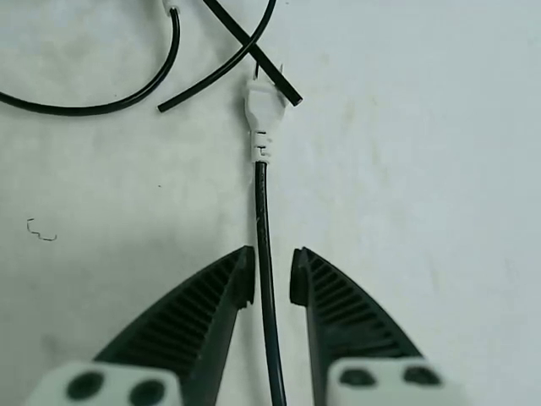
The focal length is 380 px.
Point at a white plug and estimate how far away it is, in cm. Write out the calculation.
Position in the image: (264, 101)
Endpoints: (265, 79), (265, 161)
Size in pixels = 161 - 79 = 82 px
Actual size: about 4.0 cm
Distance = focal length * actual size / size in pixels = 380 * 4.0 / 82 = 18.5 cm
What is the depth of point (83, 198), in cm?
15.6
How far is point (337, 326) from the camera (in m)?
0.09
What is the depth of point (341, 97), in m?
0.20
